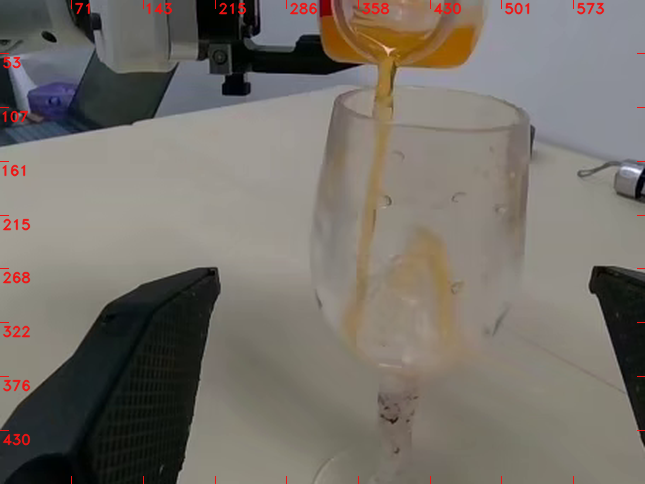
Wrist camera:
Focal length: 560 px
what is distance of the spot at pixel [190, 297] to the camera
8.8 cm.
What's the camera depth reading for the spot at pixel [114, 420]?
6.3 cm.
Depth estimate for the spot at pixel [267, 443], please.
27.0 cm.
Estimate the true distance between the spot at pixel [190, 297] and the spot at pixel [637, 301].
7.1 cm.
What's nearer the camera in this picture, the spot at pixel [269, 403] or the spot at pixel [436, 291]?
The spot at pixel [436, 291].
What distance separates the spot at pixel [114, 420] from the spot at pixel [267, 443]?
22.0 cm.
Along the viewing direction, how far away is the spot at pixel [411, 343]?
17.7 cm.
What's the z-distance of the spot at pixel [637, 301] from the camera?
8.6 cm.
